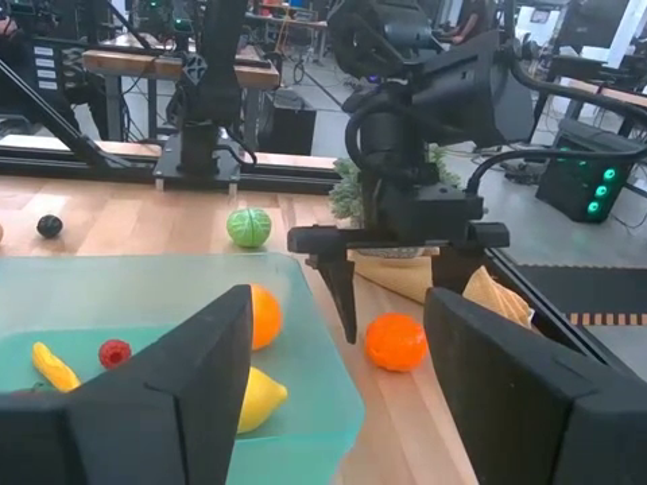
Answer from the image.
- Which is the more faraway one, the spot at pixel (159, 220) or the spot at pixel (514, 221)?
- Farther: the spot at pixel (514, 221)
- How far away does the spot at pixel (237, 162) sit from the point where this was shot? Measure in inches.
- Its depth is about 26.8 inches.
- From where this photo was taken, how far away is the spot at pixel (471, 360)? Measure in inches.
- About 3.3 inches.
